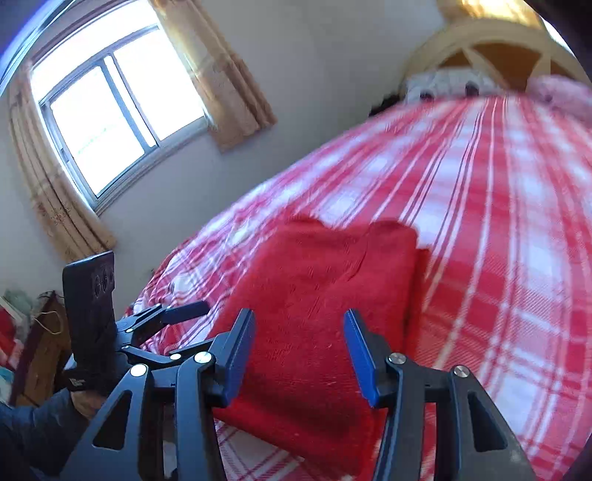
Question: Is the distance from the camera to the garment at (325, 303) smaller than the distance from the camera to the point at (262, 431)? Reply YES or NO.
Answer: NO.

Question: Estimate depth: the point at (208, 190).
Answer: 1303 millimetres.

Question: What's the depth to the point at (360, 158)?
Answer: 512 millimetres.

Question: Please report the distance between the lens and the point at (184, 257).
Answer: 504 millimetres.

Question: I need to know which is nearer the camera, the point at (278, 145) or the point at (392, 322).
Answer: The point at (392, 322).

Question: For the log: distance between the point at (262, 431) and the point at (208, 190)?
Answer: 1394 millimetres.

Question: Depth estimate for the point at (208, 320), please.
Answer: 296 millimetres.

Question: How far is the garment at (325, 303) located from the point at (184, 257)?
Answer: 442 millimetres.

